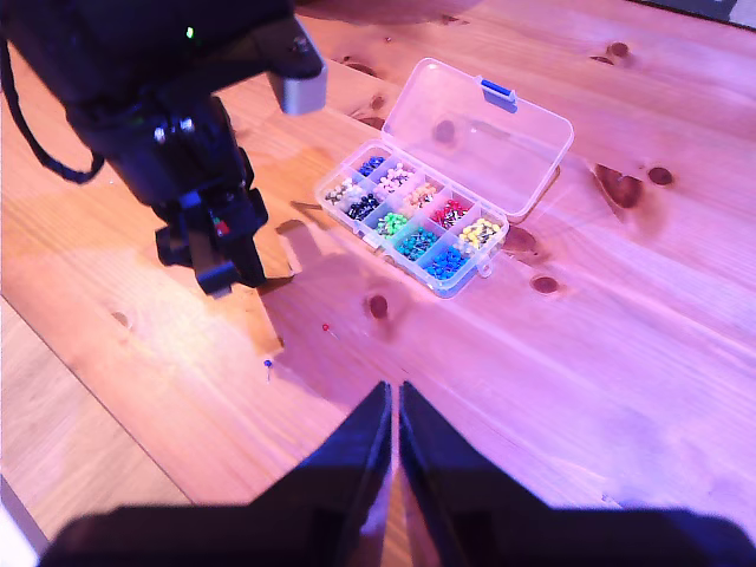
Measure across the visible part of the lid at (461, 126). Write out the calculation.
True span ~ 12.2 cm
Edge pixels: (400, 94), (551, 175)
Span in pixels = sqrt((551 - 400)**2 + (175 - 94)**2) = 171 px
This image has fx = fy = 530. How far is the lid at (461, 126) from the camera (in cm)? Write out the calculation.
Distance from the camera = focal length * true span / span in pixels = 530 * 12.2 / 171 = 37.8 cm
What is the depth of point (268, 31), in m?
0.227
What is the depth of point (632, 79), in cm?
39.3
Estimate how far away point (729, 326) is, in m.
0.287
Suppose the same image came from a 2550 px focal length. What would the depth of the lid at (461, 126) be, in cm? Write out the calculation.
Distance from the camera = focal length * true span / span in pixels = 2550 * 12.2 / 171 = 181.9 cm
